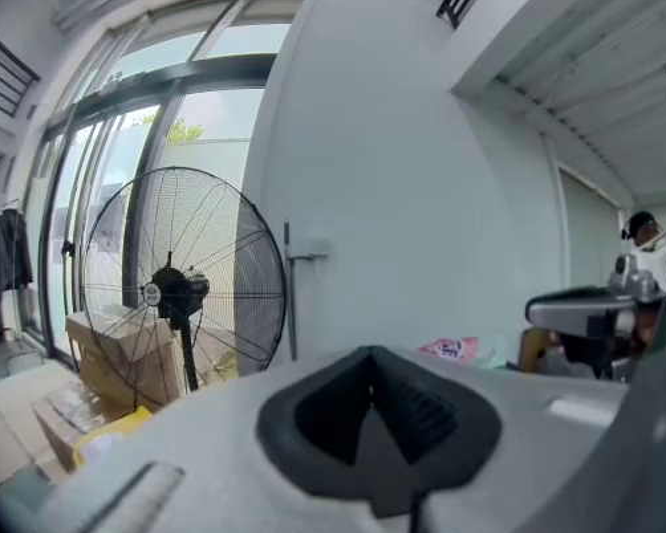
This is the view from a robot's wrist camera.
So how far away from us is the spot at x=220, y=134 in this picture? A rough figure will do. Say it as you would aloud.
Forty-five inches.
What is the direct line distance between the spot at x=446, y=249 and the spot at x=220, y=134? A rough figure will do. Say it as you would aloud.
Sixty-three inches.
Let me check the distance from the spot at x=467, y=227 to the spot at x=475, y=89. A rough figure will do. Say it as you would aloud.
Forty inches.
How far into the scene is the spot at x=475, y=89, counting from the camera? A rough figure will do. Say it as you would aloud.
Thirty-three inches.
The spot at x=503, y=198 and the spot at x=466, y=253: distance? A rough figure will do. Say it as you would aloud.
Twenty inches.
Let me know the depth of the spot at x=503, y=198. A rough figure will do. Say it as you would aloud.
Thirty-seven inches.
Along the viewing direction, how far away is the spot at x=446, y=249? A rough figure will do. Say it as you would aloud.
Thirty-six inches.
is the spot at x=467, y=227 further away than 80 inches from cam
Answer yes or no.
No.
